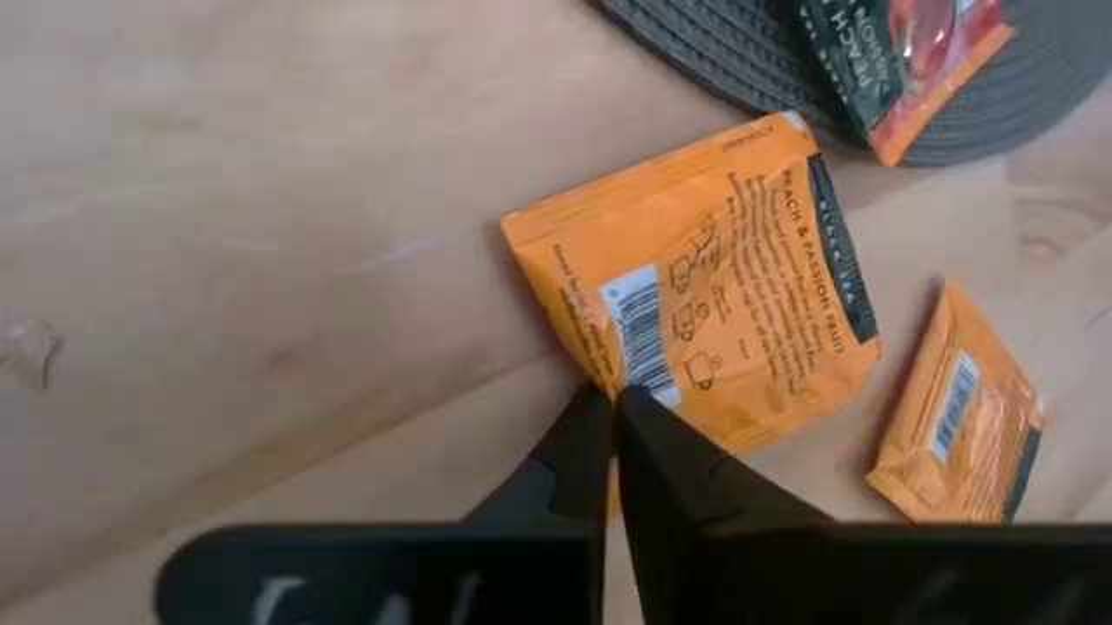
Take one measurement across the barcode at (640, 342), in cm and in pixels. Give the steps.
Actual span ≈ 2.1 cm
Endpoints: (627, 275), (650, 389)
Apparent span = √((650 - 627)² + (389 - 275)²) = 116 px
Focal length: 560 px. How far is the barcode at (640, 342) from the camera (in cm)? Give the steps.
Distance from the camera = focal length · actual span / apparent span = 560 · 2.1 / 116 = 10.1 cm
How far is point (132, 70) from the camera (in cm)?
7.1
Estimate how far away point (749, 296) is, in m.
0.108
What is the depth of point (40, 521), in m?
0.069
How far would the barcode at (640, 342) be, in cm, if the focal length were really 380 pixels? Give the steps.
Distance from the camera = focal length · actual span / apparent span = 380 · 2.1 / 116 = 6.9 cm
